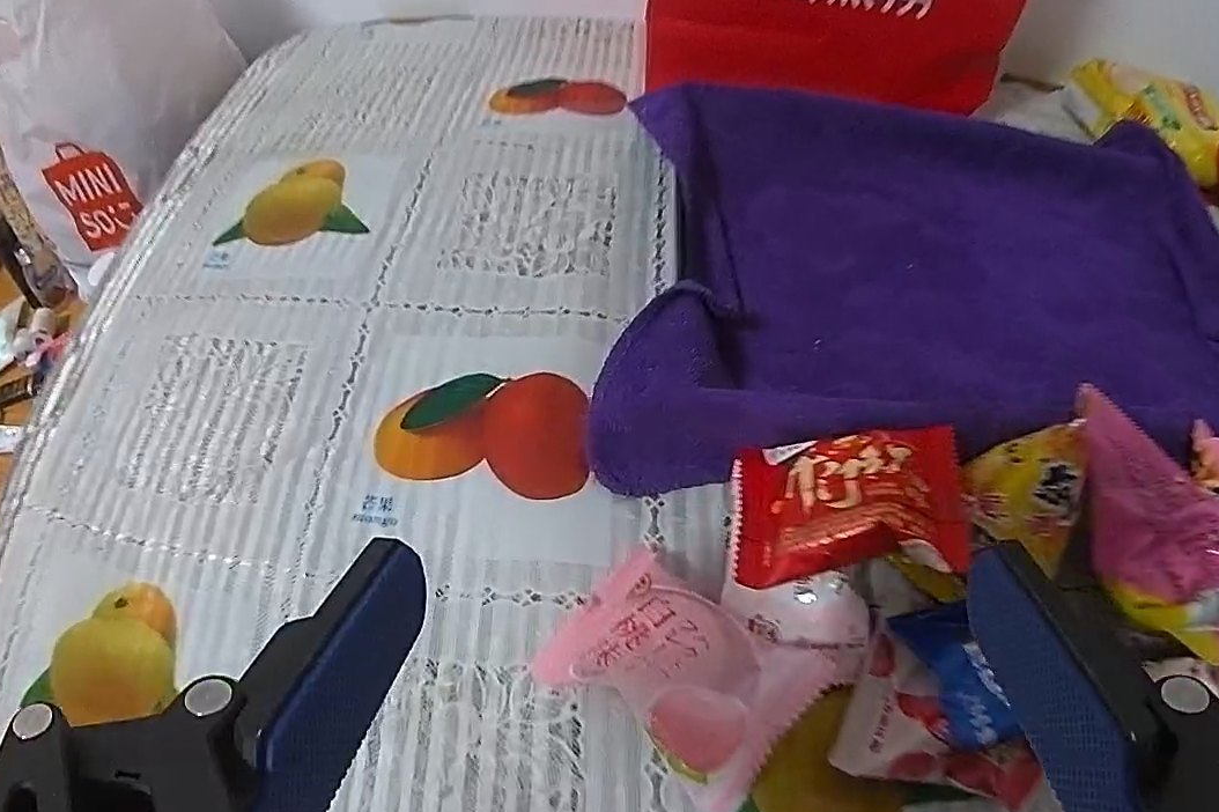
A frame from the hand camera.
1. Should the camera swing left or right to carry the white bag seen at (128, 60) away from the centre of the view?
Right.
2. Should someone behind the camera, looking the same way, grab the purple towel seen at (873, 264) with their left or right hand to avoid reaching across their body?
Right.
